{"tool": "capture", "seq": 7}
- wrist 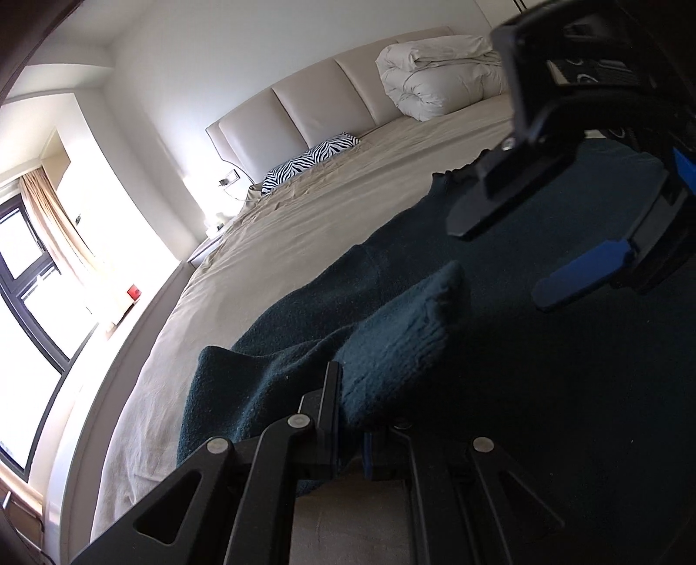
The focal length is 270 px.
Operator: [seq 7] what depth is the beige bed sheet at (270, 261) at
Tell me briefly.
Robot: Depth: 42.7 centimetres.
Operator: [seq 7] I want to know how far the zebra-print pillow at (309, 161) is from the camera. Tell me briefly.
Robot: Maybe 134.2 centimetres.
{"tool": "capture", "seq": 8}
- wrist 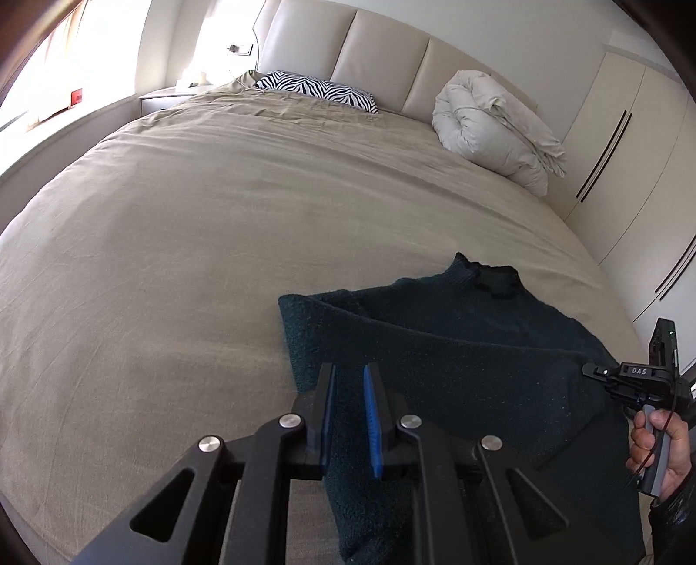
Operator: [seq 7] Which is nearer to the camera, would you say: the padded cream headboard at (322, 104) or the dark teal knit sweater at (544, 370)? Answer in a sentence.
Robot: That's the dark teal knit sweater.
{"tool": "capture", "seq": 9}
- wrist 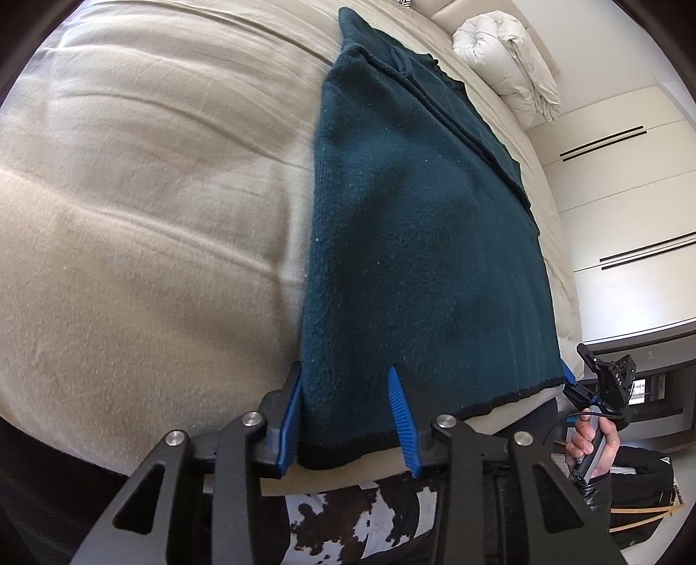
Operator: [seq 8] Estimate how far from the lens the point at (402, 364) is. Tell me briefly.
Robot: Close to 17.6 centimetres.
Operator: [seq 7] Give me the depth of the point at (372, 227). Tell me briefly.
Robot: Maybe 33.7 centimetres.
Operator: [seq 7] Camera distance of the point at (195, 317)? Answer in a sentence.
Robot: The depth is 42.4 centimetres.
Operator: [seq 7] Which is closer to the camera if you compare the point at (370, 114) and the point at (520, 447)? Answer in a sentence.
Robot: The point at (520, 447) is closer to the camera.
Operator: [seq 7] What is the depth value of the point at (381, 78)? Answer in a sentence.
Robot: It's 114.5 centimetres away.
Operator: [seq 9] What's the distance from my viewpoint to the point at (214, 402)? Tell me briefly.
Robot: Maybe 8.3 centimetres.
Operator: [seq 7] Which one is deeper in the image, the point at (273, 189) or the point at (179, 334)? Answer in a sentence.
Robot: The point at (273, 189) is the more distant one.
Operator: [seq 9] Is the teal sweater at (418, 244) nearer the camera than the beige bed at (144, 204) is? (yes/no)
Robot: No.
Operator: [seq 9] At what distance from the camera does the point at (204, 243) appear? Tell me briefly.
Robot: About 8.9 centimetres from the camera.
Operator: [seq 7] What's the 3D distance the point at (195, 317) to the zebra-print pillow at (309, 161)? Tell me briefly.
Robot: 122.4 centimetres
